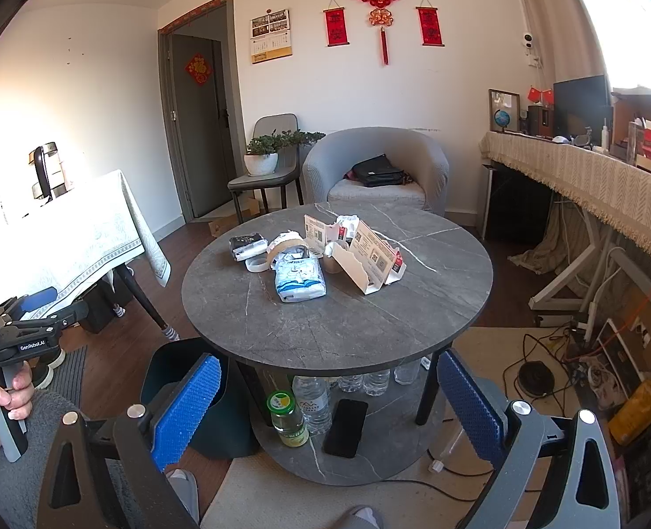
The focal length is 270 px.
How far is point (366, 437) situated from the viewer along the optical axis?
0.485 metres

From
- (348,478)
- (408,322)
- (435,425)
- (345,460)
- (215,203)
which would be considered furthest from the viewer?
(215,203)

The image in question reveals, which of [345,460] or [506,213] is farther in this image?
[506,213]

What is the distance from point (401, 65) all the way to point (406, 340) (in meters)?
1.811

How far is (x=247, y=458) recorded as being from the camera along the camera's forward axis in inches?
21.92

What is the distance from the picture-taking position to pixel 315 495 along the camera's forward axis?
1.523ft

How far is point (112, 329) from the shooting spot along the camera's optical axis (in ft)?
3.487

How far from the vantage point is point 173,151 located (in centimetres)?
212.3

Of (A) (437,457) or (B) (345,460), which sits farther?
(A) (437,457)

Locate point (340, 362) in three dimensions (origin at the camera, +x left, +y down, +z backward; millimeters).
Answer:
(-13, 85, -224)

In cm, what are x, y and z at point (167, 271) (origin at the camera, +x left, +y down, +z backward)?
(54.3, 1.9, -82.0)

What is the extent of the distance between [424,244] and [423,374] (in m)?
0.379

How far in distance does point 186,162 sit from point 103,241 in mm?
2026

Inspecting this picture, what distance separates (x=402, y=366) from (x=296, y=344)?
431 mm

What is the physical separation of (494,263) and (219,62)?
3294mm

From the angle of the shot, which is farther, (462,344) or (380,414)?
(462,344)

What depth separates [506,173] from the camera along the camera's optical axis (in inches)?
49.73

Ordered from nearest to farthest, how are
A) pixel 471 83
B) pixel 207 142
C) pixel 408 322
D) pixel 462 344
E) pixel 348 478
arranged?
1. pixel 408 322
2. pixel 348 478
3. pixel 462 344
4. pixel 471 83
5. pixel 207 142

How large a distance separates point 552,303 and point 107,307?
2.202 m

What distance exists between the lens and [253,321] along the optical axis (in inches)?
11.13

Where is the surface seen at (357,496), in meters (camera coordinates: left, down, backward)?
(-0.074, 0.536, -0.452)

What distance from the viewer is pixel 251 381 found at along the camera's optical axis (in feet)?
1.495

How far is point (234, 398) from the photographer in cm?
48.8
